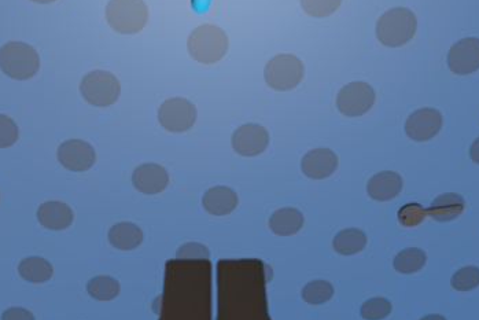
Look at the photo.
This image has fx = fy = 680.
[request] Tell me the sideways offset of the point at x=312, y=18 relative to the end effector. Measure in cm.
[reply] right by 7.0
